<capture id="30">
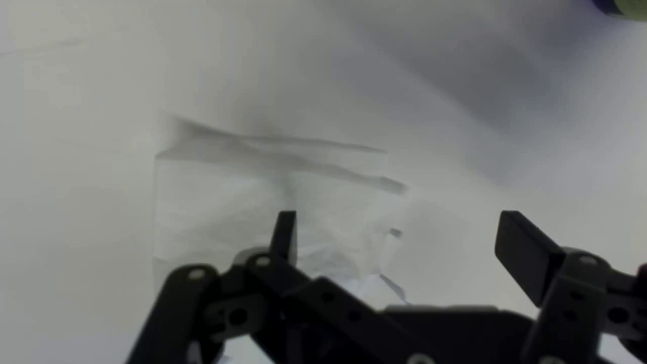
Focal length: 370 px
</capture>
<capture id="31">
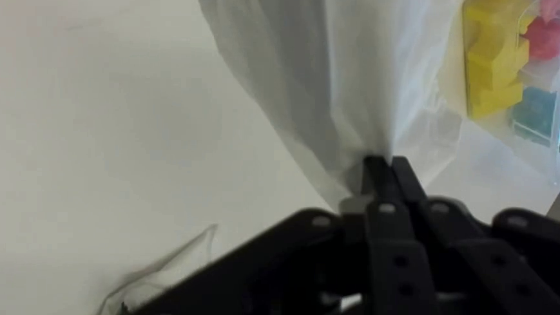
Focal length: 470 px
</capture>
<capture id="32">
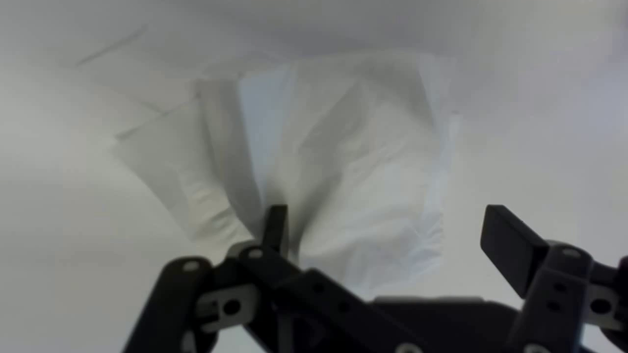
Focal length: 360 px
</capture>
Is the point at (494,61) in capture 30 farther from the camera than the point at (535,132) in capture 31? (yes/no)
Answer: No.
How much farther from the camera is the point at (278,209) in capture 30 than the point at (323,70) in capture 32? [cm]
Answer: 3.0
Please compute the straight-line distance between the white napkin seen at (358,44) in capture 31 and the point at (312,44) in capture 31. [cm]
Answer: 1.5
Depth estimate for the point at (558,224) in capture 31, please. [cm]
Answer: 11.7
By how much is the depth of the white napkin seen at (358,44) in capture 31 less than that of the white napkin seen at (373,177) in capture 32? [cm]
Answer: 2.3
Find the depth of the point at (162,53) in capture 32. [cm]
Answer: 12.3
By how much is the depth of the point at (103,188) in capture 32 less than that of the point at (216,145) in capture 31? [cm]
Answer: 20.0
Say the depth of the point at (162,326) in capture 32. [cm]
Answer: 8.5
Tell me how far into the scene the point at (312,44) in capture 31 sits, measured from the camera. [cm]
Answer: 15.5
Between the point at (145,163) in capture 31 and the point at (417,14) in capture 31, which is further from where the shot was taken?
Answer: point at (145,163) in capture 31
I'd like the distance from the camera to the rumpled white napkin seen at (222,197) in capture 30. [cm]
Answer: 17.0
